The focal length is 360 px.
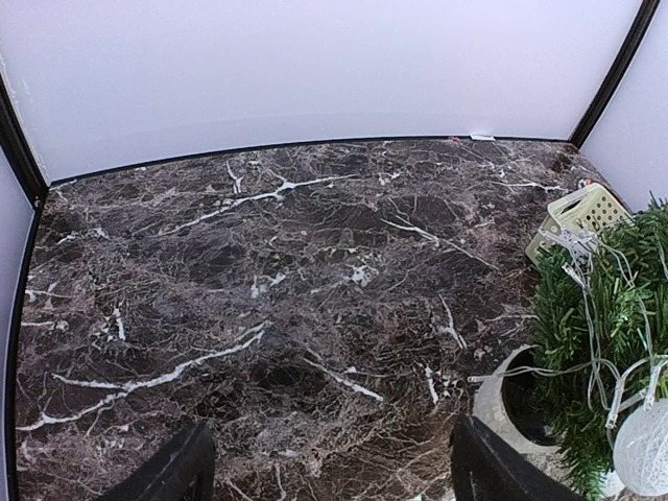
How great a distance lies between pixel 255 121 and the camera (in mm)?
507

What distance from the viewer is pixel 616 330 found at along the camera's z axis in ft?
0.460

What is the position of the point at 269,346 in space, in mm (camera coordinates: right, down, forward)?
(-53, 90, 334)

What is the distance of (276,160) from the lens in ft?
1.647

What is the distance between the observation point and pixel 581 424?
0.171 m

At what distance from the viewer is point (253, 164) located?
0.492m

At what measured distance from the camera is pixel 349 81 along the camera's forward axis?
502mm

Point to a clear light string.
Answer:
(596,343)

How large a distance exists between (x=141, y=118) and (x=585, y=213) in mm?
727

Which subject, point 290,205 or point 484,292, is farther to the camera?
point 290,205

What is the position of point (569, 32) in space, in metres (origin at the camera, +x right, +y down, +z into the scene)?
(0.489, -0.439, 0.506)

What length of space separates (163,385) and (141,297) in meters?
0.101

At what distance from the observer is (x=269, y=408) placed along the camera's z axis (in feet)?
0.972

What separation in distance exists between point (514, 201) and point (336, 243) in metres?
0.323

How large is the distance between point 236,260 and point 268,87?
0.257 metres

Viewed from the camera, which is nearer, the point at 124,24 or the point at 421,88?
the point at 124,24

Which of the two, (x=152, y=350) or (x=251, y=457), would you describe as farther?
(x=152, y=350)

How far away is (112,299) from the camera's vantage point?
335 millimetres
